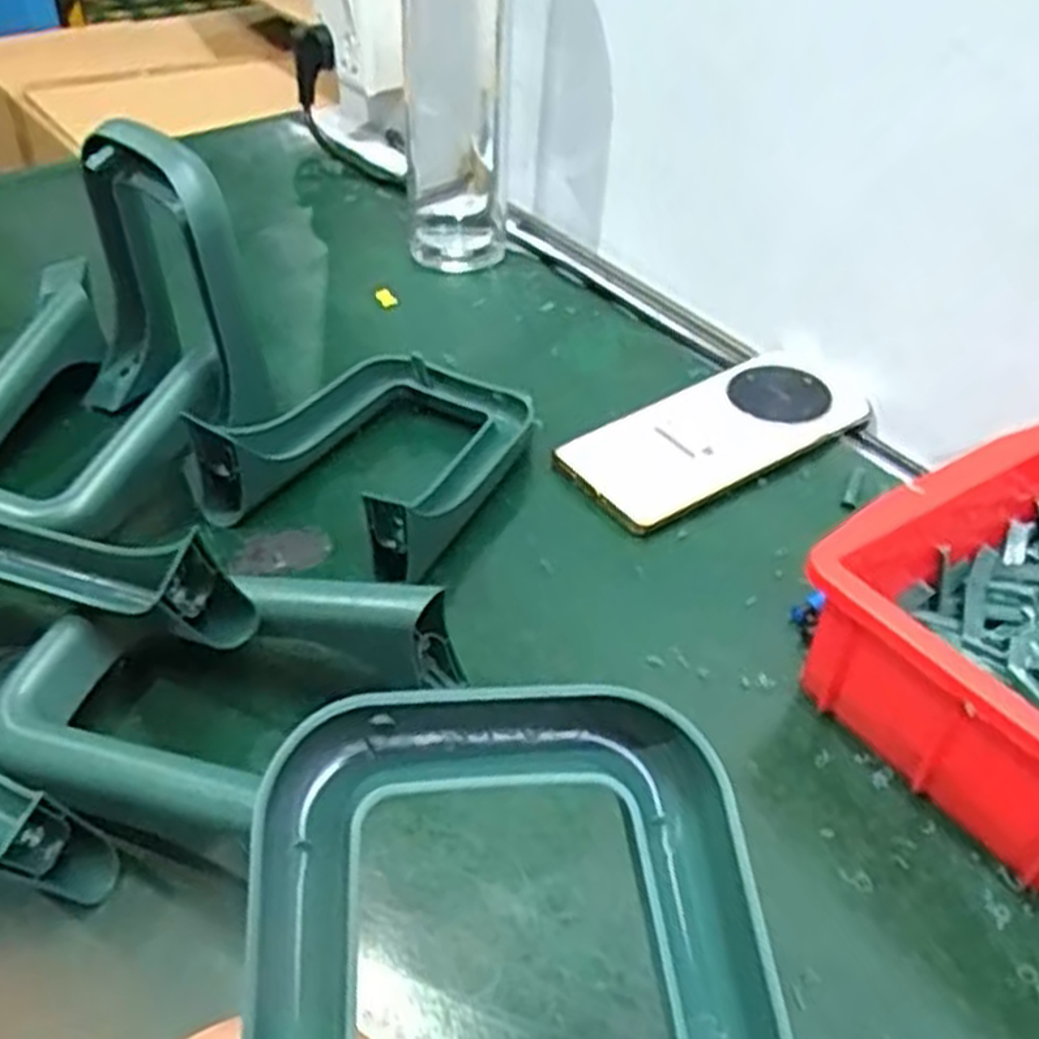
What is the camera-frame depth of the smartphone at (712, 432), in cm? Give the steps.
Edges: (591, 495), (838, 372)
True size across the view ~ 14.7 cm
Size in the image = sqrt((838 - 591)**2 + (495 - 372)**2) = 276 px
Focal length ~ 1010 px
Depth = focal length * true size / size in the image = 1010 * 14.7 / 276 = 53.8 cm
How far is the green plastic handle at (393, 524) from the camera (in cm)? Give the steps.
Edges: (187, 425), (534, 425)
True size across the view ~ 17.9 cm
Size in the image = 534 - 187 = 347 px
Depth = focal length * true size / size in the image = 1010 * 17.9 / 347 = 52.1 cm
